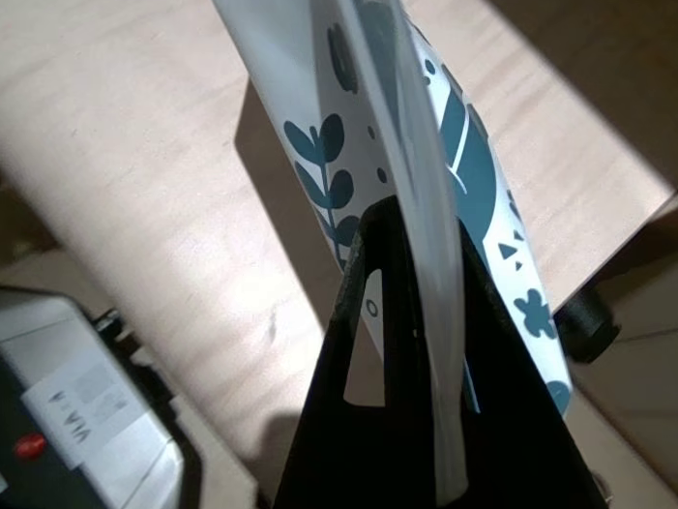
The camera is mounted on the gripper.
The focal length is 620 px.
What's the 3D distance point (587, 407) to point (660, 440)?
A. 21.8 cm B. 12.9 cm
B
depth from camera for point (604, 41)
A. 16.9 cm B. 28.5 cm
B
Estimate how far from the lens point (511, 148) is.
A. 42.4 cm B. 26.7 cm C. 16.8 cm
B
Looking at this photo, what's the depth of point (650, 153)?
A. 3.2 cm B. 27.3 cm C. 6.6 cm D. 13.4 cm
B
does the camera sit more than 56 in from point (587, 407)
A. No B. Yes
A
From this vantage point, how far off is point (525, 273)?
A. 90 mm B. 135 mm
B
